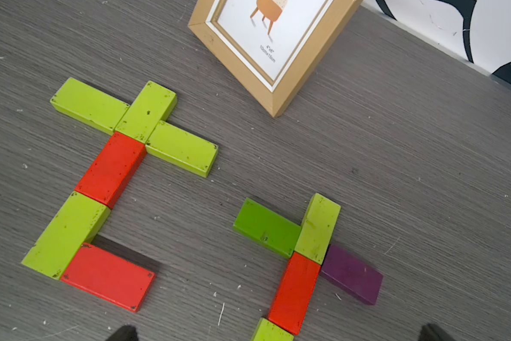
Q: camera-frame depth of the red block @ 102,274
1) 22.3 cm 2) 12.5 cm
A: 1
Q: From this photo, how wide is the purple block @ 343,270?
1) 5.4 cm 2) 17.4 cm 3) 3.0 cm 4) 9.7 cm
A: 3
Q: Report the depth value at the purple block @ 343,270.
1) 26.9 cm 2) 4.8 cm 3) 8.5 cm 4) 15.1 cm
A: 1
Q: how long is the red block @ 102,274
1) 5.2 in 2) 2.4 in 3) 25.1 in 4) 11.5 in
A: 2
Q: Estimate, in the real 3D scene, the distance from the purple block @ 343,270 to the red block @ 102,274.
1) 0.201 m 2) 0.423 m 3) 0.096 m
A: 1
